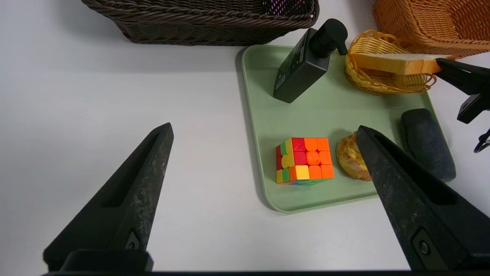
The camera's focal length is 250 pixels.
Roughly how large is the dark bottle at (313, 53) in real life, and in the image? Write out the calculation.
True size ≈ 13.2 cm
Edge pixels: (274, 89), (344, 26)
Size in pixels = √((344 - 274)² + (89 - 26)²) = 94 px
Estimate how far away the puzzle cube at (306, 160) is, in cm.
33.2
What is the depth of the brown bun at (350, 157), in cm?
37.8
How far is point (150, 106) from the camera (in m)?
0.339
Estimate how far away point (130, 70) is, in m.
0.346
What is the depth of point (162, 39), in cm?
35.3
